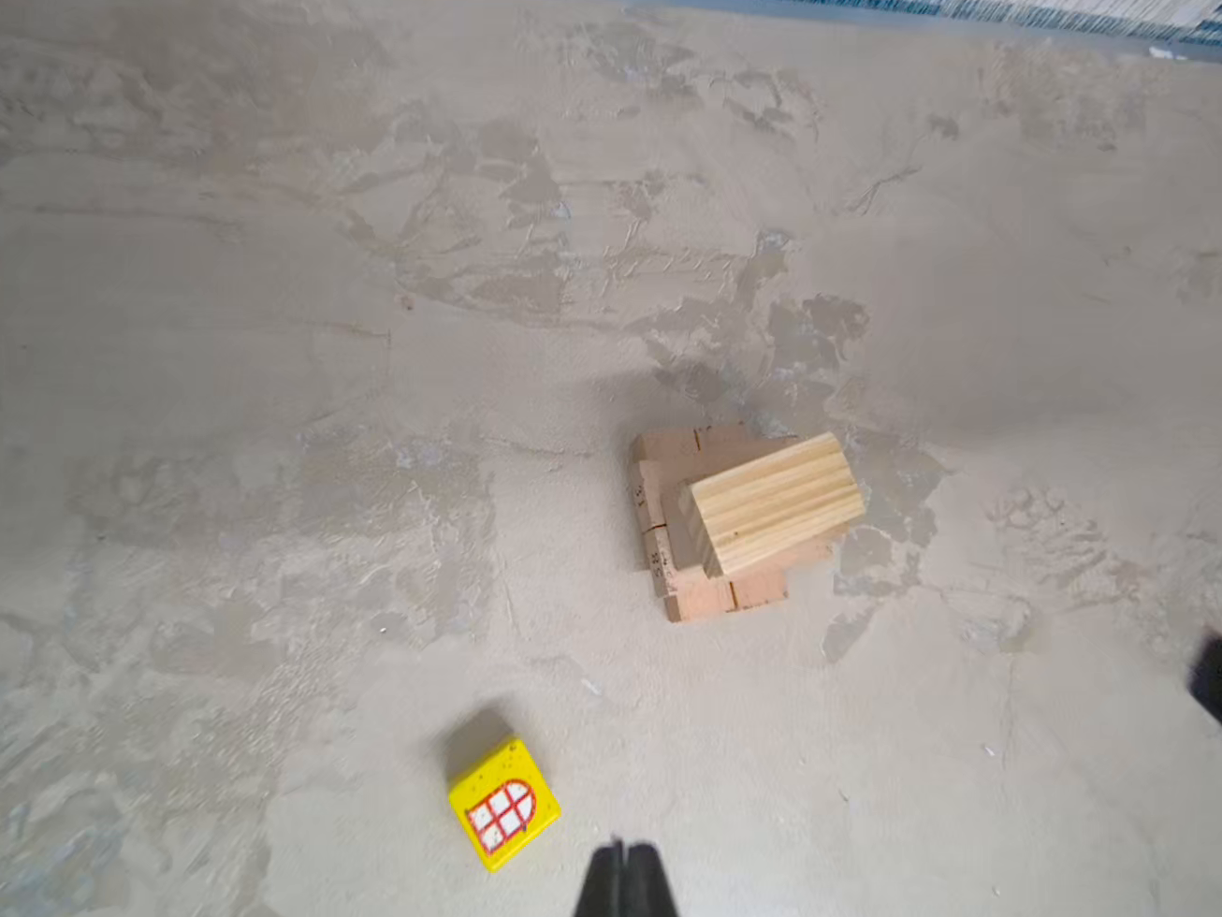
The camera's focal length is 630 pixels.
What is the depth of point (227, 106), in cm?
27.3
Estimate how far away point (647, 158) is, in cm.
32.5
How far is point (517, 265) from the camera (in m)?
0.290
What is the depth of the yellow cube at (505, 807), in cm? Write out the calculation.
Physical size ≈ 3.0 cm
Edges: (473, 769), (532, 838)
Size in the image = sqrt((532 - 473)^2 + (838 - 769)^2) = 91 px
Distance = focal length * physical size / size in the image = 630 * 3.0 / 91 = 20.8 cm
